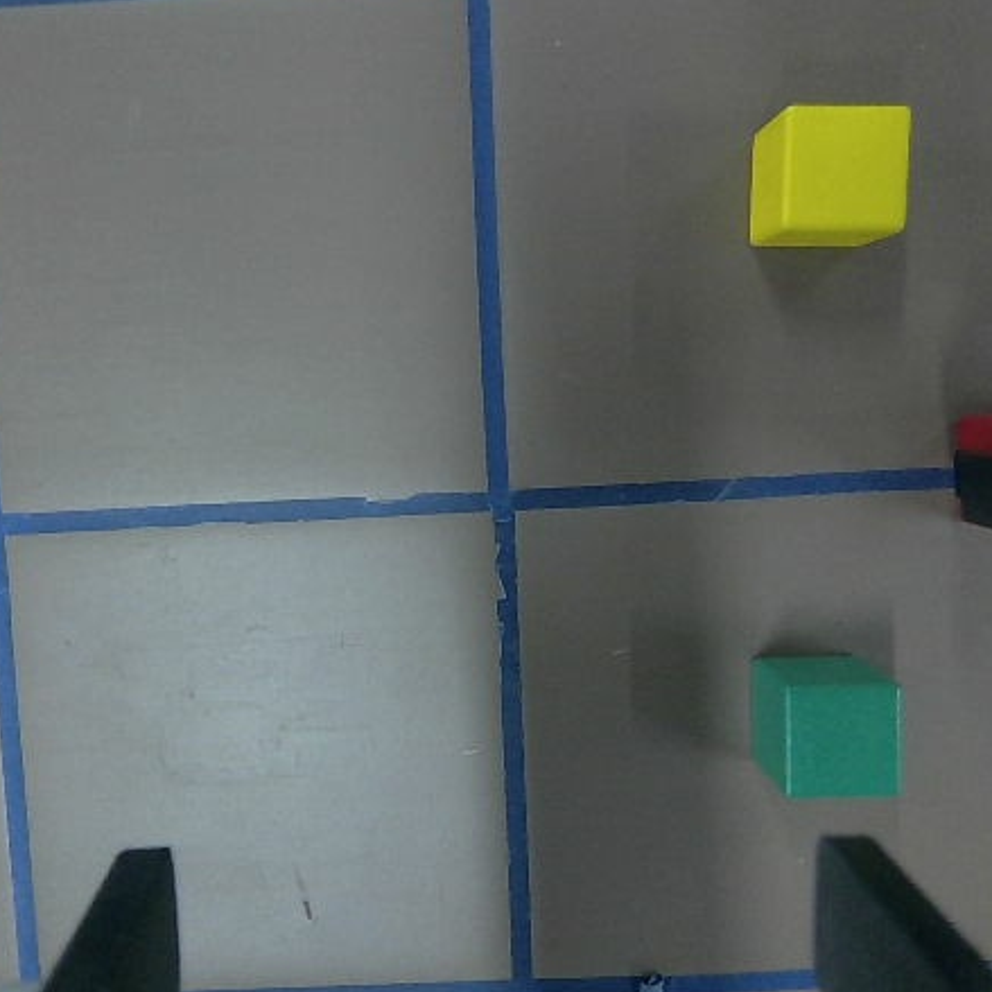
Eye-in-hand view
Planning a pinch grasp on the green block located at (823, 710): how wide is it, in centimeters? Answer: about 6.2cm
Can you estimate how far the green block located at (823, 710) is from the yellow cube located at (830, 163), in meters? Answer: about 0.225m
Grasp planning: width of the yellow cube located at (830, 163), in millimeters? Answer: about 61mm
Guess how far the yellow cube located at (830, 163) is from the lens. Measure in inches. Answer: about 16.6in
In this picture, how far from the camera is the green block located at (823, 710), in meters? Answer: about 0.440m
